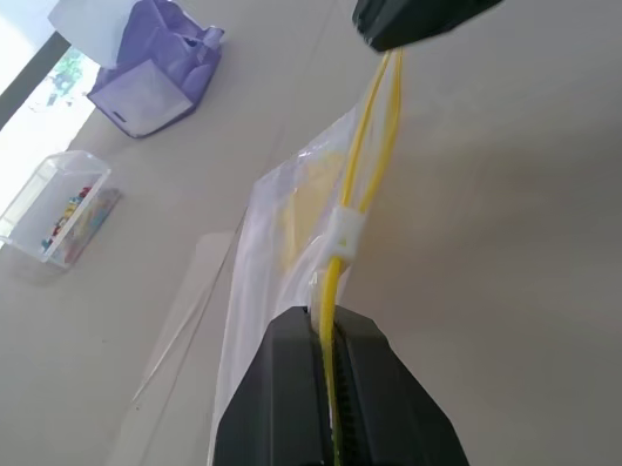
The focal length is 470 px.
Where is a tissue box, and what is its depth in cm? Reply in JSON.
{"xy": [168, 58], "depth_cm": 39.8}
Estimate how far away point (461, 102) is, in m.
0.23
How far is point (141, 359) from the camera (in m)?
0.27
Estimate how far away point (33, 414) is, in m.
0.31
